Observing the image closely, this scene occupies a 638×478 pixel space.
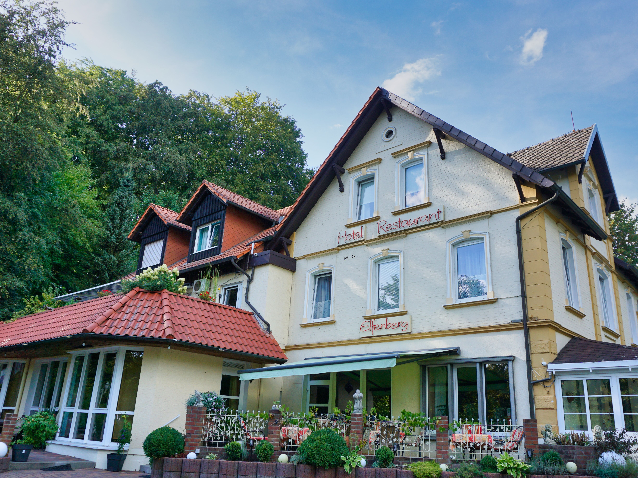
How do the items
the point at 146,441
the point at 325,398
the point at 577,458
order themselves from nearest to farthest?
the point at 577,458, the point at 146,441, the point at 325,398

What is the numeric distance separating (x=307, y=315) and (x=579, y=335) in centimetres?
766

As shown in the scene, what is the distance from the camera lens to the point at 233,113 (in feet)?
125

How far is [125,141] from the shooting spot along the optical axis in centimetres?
3495

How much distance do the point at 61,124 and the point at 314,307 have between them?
15.4 meters

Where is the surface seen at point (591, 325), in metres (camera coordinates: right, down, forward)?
(7.31, 2.33, 12.88)

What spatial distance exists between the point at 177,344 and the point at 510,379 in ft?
25.3

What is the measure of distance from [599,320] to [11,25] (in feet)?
79.1

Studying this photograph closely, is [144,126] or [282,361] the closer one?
[282,361]

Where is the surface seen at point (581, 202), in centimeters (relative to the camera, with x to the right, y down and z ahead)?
(711, -100, 1306)

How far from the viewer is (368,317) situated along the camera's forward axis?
13436 millimetres

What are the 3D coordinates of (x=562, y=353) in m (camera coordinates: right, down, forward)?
(5.29, 2.48, 10.43)

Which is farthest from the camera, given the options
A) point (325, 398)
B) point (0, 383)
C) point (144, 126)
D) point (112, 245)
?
point (144, 126)

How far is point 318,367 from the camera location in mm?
11046

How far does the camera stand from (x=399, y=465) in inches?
336

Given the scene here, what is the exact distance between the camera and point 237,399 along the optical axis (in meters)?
14.2

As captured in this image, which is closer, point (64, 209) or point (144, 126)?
point (64, 209)

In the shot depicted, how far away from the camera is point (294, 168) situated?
36246 mm

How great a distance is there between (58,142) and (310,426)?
63.0 ft

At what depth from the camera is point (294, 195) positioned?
35.5 metres

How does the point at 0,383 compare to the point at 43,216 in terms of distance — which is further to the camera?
the point at 43,216

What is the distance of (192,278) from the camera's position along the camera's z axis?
60.2ft

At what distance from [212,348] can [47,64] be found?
622 inches
